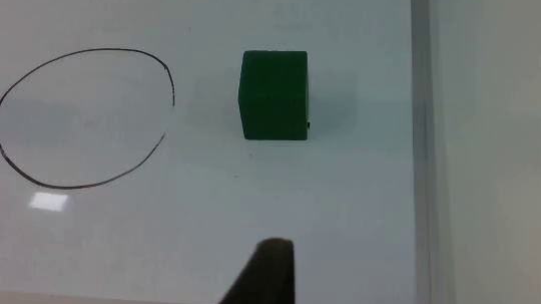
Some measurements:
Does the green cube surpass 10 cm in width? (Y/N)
N.
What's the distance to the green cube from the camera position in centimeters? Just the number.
43.7
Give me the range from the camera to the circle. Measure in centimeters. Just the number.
49.3
